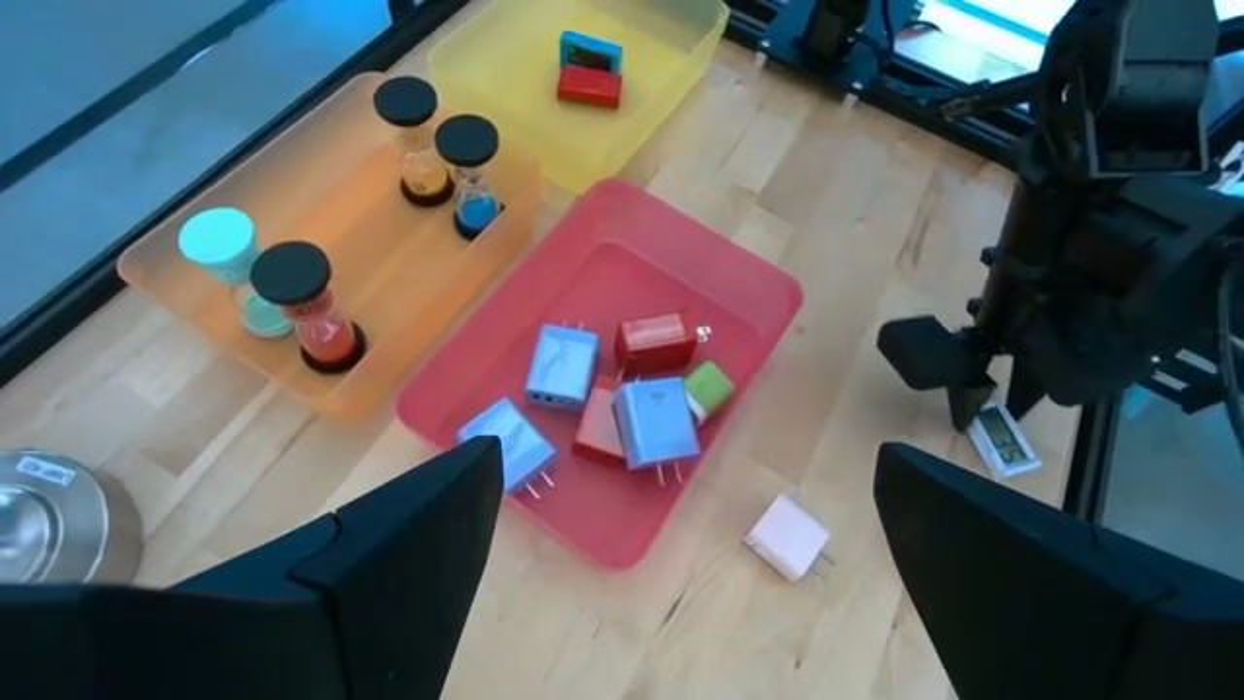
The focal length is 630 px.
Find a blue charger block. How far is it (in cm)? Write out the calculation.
Pixel: (650, 401)
Edge pixels: (646, 382), (665, 464)
Apparent span = √((665 − 646)² + (464 − 382)²) = 84 px
Physical span ≈ 5.7 cm
Distance = focal length × physical span / apparent span = 630 × 5.7 / 84 = 42.8 cm
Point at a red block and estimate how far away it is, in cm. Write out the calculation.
Pixel: (589, 86)
Edge pixels: (561, 81), (620, 91)
Apparent span = √((620 − 561)² + (91 − 81)²) = 60 px
Physical span ≈ 5.9 cm
Distance = focal length × physical span / apparent span = 630 × 5.9 / 60 = 62.0 cm
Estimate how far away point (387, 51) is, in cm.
61.4
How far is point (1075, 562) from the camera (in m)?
0.06
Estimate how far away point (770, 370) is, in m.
0.51
